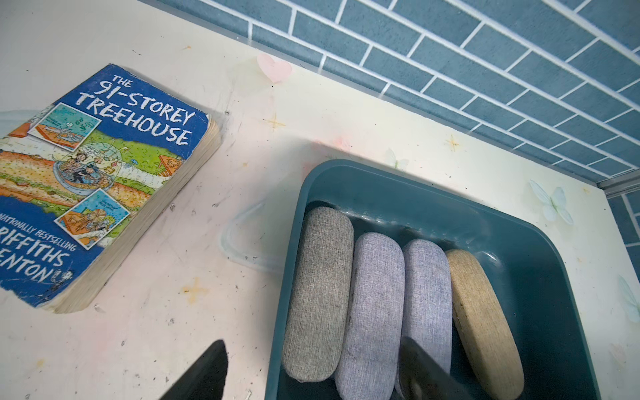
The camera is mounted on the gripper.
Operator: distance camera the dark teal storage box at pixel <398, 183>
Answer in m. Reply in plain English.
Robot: From the lens, the dark teal storage box at pixel <398, 183> is about 0.247 m away.
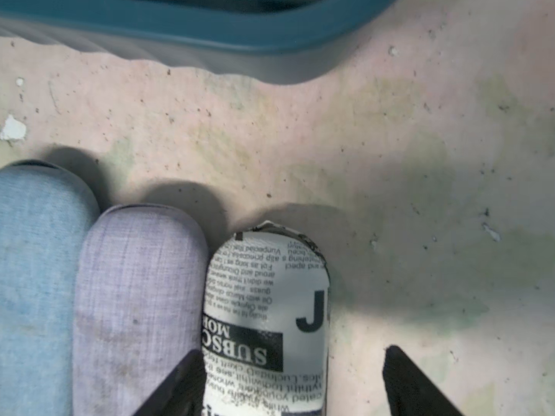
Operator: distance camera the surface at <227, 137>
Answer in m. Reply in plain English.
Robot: From the lens, the surface at <227, 137> is about 0.140 m away.
